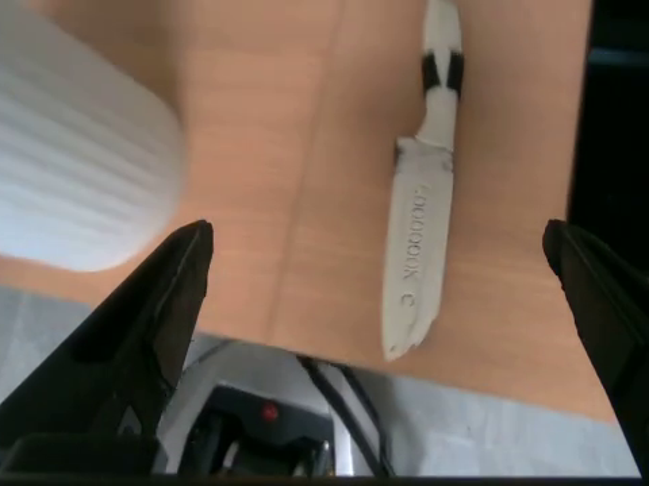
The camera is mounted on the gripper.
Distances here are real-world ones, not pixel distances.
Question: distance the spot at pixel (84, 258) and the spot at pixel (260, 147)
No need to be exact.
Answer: Around 162 mm, point to point.

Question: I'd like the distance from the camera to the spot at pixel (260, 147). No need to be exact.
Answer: It's 354 mm away.

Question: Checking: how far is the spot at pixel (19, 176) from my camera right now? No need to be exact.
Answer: Maybe 263 mm.

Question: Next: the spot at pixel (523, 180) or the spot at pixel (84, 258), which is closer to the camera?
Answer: The spot at pixel (523, 180) is closest.

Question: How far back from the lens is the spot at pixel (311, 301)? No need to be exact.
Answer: Approximately 333 mm.

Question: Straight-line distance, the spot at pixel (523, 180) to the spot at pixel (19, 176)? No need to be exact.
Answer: Estimated: 309 mm.

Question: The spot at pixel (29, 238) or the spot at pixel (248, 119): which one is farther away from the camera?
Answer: The farther one is the spot at pixel (248, 119).

